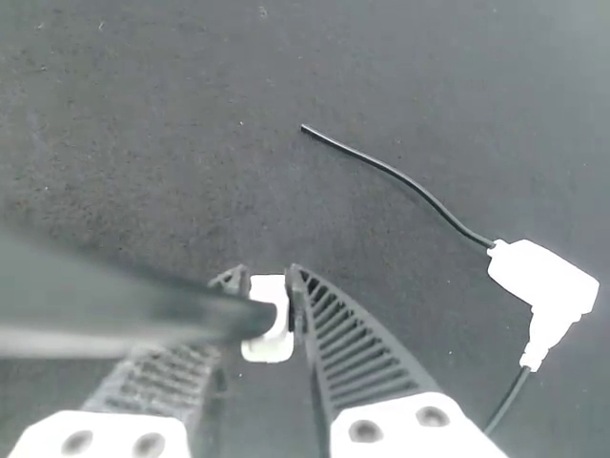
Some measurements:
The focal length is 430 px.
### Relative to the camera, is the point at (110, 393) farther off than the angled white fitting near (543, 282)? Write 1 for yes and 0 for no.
0

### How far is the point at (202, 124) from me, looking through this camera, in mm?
241 millimeters

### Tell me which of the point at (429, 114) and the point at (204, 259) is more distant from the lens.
the point at (429, 114)

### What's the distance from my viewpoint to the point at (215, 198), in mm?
226 millimeters

